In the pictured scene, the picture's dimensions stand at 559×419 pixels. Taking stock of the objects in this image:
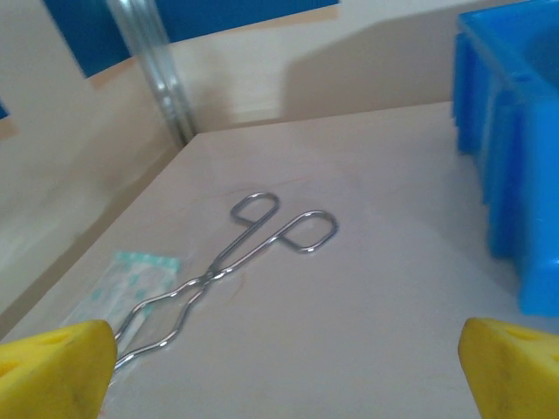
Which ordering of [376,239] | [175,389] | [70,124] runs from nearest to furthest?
[175,389] → [376,239] → [70,124]

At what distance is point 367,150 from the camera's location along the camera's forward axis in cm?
36.7

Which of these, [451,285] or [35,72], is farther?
[35,72]

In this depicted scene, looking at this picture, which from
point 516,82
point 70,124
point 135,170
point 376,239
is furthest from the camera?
point 135,170

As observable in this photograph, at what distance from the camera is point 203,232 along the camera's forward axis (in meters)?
0.315

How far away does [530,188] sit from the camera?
14.3 centimetres

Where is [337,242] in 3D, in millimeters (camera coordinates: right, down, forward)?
(44, 25, 264)

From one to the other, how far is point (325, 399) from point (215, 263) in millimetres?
137

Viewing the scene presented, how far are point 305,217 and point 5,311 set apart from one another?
0.931ft

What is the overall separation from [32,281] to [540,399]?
0.401 meters

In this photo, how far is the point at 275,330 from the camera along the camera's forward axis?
0.212 metres

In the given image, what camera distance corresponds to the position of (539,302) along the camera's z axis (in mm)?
156

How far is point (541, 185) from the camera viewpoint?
139 mm

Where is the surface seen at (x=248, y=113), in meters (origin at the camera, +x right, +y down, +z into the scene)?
(-0.049, -0.149, 0.533)

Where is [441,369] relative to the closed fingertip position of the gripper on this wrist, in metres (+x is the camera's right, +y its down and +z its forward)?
(0.079, 0.046, 0.077)

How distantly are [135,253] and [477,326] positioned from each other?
27.2 centimetres

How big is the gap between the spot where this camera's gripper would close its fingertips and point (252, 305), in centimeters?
14.4

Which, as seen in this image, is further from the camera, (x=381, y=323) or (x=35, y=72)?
(x=35, y=72)

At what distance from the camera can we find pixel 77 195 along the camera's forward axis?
38.6 centimetres

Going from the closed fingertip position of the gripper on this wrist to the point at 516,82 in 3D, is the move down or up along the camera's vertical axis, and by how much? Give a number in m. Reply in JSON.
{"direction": "up", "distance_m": 0.094}

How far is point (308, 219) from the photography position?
294 mm

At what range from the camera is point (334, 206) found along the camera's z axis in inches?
11.84

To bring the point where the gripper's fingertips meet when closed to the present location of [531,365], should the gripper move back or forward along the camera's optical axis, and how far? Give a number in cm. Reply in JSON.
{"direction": "back", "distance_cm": 2.6}

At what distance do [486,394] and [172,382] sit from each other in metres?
0.172

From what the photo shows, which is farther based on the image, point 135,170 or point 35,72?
point 135,170

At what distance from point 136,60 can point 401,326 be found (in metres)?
0.480

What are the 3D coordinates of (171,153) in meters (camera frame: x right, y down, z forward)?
(-0.173, -0.089, 0.549)
